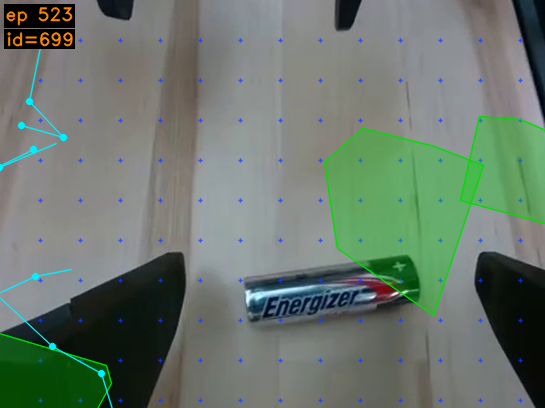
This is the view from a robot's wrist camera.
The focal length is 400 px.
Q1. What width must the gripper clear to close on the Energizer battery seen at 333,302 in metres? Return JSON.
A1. {"result_m": 0.014}

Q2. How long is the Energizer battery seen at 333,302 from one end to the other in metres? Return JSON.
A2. {"result_m": 0.049}

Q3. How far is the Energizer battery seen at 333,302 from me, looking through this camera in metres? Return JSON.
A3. {"result_m": 0.113}

